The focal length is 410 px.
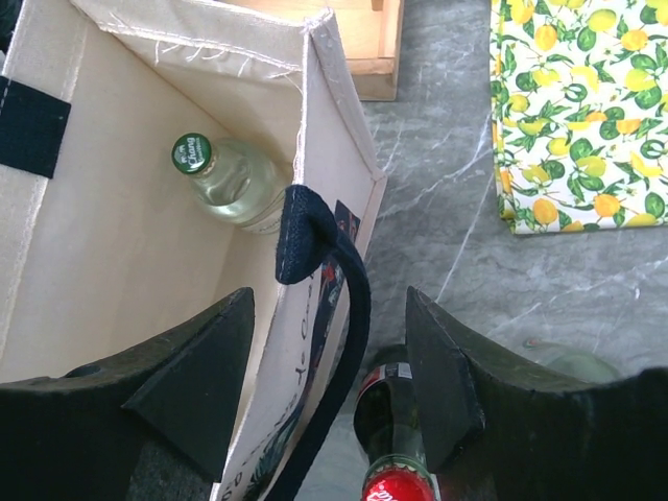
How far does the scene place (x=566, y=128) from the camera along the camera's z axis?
379mm

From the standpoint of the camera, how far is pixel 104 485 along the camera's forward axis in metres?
0.063

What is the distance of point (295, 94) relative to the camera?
210mm

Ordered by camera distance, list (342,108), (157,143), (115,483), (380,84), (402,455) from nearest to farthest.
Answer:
1. (115,483)
2. (402,455)
3. (342,108)
4. (157,143)
5. (380,84)

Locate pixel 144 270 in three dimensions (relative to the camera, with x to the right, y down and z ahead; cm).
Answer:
(-14.1, 1.6, 29.2)

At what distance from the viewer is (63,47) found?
19.3 cm

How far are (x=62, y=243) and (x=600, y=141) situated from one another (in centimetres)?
42.9

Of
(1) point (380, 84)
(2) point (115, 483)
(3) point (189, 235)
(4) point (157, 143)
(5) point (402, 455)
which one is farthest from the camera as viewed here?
(1) point (380, 84)

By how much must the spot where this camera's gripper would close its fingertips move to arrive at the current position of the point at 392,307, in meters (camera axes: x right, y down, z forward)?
(0.054, 0.038, 0.245)

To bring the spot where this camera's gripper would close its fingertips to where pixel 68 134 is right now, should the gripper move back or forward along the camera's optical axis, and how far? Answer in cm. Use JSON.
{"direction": "forward", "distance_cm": 5.4}

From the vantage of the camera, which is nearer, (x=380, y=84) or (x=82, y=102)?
(x=82, y=102)

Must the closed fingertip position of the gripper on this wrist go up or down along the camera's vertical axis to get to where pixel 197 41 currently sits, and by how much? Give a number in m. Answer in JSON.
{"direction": "up", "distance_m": 0.115}

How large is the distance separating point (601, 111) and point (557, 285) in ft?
0.547

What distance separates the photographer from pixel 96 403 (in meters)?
0.056

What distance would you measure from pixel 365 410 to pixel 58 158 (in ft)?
0.692

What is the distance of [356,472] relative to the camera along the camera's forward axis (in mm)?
382

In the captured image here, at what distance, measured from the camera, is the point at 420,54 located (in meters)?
0.417

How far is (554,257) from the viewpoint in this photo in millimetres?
376

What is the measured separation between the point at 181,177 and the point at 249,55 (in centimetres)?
14.1

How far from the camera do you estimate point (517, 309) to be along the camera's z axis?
1.235 feet

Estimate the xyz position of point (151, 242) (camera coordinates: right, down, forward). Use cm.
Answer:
(-13.5, -0.4, 29.1)

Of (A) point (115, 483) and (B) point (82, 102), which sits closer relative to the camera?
(A) point (115, 483)

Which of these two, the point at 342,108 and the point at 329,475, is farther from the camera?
the point at 329,475

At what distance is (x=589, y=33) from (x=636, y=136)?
0.107 meters

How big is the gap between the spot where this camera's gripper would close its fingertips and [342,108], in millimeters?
100

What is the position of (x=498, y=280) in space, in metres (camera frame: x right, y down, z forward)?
(0.146, 0.030, 0.382)

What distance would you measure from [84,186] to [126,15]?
9.1 cm
